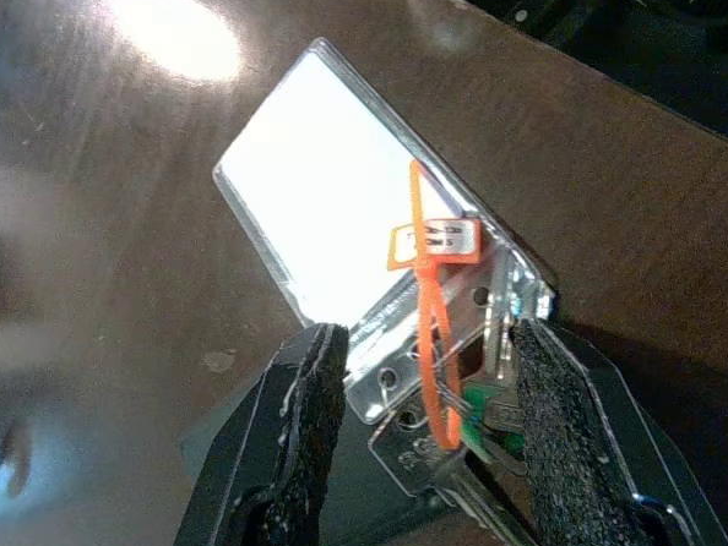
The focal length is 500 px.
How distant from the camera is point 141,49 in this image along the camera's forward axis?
217 mm

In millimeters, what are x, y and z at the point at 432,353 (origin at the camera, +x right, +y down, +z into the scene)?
(17, 20, 121)

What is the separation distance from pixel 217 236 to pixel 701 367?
0.489 ft

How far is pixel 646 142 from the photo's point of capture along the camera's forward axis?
0.347ft

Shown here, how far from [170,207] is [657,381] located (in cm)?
17.4

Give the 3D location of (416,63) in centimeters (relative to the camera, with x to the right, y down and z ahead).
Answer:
(1.4, -5.8, 13.8)

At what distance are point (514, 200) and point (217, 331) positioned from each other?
0.111 m

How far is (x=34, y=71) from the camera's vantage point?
0.275 meters

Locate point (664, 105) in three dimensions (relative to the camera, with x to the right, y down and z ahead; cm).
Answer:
(7.1, -4.0, 11.7)

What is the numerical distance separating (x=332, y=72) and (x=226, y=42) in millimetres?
57

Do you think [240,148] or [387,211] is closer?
[387,211]

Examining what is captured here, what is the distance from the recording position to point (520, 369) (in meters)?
0.109

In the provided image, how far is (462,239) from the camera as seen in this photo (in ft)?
0.403

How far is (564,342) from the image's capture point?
90 millimetres

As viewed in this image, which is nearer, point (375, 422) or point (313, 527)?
point (313, 527)

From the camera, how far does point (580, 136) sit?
0.114 metres

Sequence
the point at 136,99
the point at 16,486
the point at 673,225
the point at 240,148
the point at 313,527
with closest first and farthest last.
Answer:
the point at 313,527 → the point at 673,225 → the point at 240,148 → the point at 136,99 → the point at 16,486

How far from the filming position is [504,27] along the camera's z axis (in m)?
0.126

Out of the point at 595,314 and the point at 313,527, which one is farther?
the point at 595,314

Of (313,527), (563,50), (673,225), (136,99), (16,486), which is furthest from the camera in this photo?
(16,486)

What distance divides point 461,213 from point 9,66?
0.999ft

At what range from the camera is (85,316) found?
0.757ft

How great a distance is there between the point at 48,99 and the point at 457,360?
26.2 centimetres
